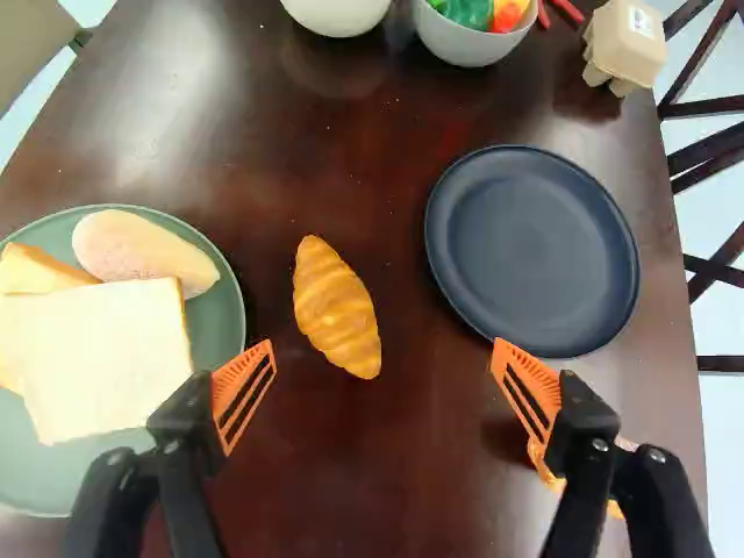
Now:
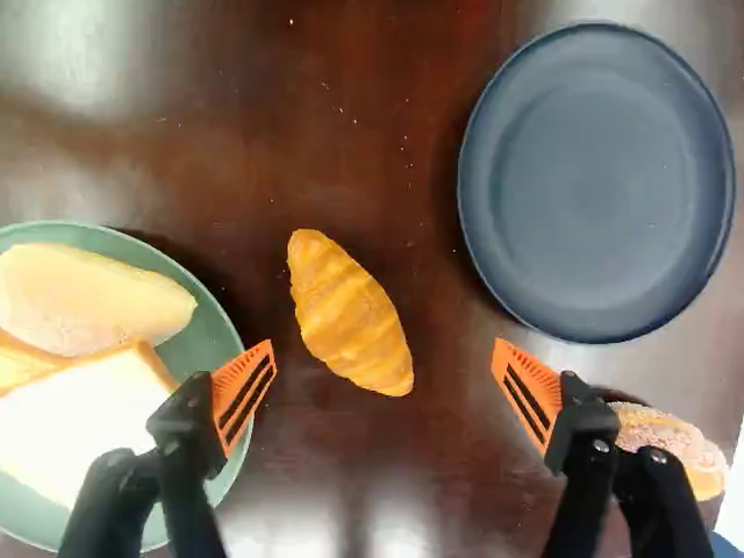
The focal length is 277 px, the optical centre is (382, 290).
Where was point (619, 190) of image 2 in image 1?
[544, 247]
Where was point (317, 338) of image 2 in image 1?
[307, 305]
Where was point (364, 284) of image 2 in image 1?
[349, 274]
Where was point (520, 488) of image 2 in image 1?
[480, 513]
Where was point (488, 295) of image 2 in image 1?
[447, 311]
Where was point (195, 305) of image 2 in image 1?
[219, 277]
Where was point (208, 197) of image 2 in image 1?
[249, 212]
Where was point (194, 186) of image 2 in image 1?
[241, 205]
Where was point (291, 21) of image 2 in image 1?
[328, 127]
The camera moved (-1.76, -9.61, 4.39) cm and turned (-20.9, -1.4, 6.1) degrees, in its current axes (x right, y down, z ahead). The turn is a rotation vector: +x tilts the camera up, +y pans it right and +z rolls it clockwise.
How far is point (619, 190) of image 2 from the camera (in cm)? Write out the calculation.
Same point in image 1: (544, 247)
Lens distortion: small
With the camera's turn undone = (544, 247) rotated by (20.9, 1.4, -6.1) degrees = (567, 108)
Shift in y = 108 - 190 = -82 px
Pixels from centre = 108 - 290 = -182 px
Depth = (focal length * move down - pixels from centre * move ahead) / shift = (277 * (-9.61) - (-182) * 4.39) / (-82) = (-2661.97 - (-798.98)) / (-82) = -1862.99 / (-82) = 22.7 cm
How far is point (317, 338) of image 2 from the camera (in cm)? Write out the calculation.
Same point in image 1: (307, 305)
Lens distortion: small
With the camera's turn undone = (307, 305) rotated by (20.9, 1.4, -6.1) degrees = (308, 210)
Shift in y = 210 - 338 = -128 px
Pixels from centre = 210 - 290 = -80 px
Depth = (focal length * move down - pixels from centre * move ahead) / shift = (277 * (-9.61) - (-80) * 4.39) / (-128) = (-2661.97 - (-351.2)) / (-128) = -2310.77 / (-128) = 18.1 cm
